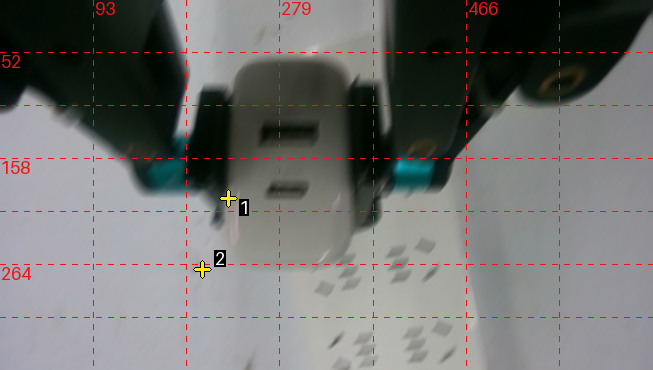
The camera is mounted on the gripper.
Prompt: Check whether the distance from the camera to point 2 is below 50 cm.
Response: yes

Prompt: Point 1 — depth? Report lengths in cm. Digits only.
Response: 9.1

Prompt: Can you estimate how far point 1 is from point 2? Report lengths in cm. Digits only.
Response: 14.9

